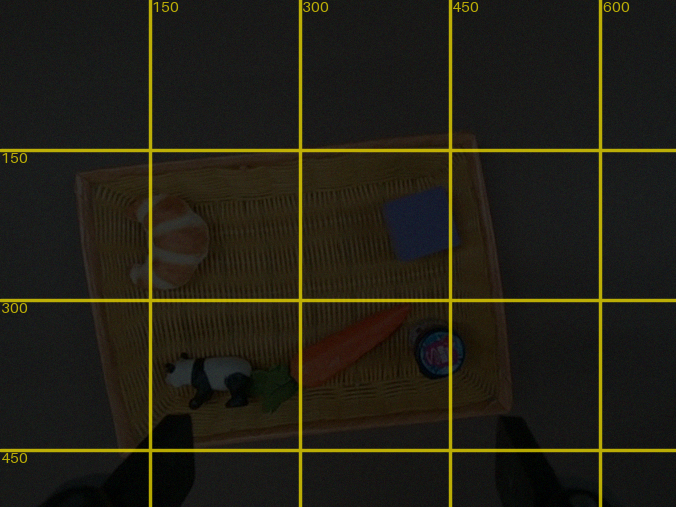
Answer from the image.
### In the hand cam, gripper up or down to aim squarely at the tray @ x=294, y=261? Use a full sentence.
In this camera frame, the fingers aim at the tray @ x=294, y=261 once they move up.

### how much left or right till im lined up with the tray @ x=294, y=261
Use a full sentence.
Centering the tool tip on the tray @ x=294, y=261 calls for a sideways translation of 8.0 centimeters to the left.

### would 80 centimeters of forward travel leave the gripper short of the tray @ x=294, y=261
no

